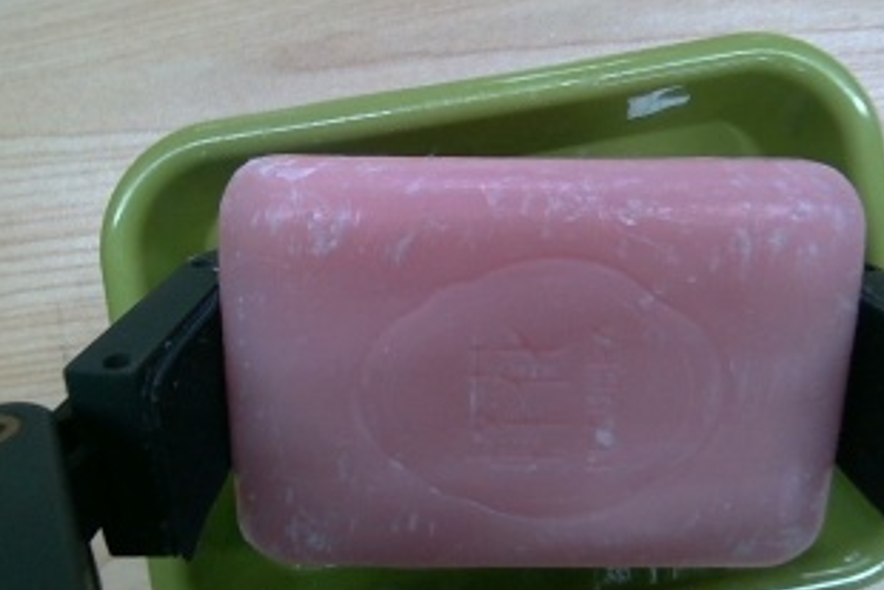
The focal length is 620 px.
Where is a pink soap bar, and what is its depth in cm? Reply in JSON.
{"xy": [537, 337], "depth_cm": 6.8}
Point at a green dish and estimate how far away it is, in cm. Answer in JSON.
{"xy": [739, 95], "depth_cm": 10.8}
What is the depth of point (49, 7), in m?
0.142
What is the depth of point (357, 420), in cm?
7.2
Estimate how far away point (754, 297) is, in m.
0.068
